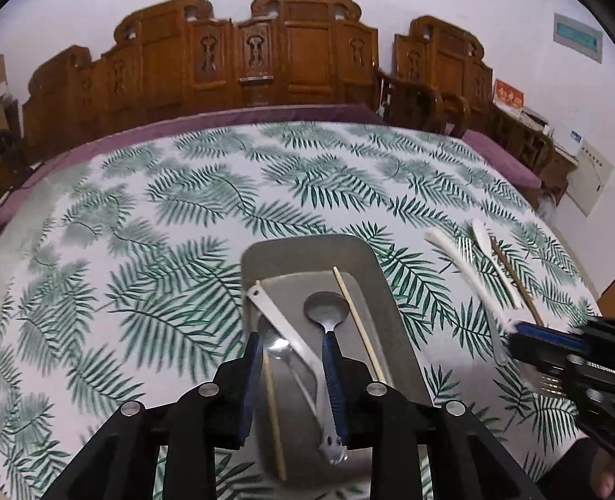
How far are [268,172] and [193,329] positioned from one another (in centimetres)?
29.9

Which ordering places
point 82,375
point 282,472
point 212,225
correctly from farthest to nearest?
point 212,225 > point 82,375 > point 282,472

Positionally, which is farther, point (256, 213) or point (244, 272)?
point (256, 213)

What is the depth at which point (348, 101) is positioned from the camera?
1160 millimetres

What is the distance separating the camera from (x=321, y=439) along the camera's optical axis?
0.170 metres

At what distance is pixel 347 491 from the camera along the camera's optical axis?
0.138m

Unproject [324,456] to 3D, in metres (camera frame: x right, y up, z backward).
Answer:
(0.016, -0.160, -0.160)

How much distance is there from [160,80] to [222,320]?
130.3 centimetres

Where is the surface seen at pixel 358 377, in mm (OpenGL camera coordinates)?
(19, -46, -86)

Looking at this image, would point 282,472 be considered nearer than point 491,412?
Yes

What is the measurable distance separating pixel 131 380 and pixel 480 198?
0.626 metres

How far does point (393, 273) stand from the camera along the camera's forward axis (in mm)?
296

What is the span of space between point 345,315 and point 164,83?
1.340 meters

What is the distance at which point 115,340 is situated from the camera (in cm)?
21.0

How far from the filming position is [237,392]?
77 millimetres

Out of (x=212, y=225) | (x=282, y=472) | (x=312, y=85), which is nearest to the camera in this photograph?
(x=282, y=472)

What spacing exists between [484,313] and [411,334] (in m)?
0.115

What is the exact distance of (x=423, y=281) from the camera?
29.2 cm

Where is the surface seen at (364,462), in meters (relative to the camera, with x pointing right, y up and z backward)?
(0.049, -0.167, -0.156)

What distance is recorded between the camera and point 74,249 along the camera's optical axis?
0.297 m

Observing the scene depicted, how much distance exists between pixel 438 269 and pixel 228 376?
0.297 metres

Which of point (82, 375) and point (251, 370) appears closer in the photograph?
point (251, 370)

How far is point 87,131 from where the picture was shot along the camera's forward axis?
94.8cm
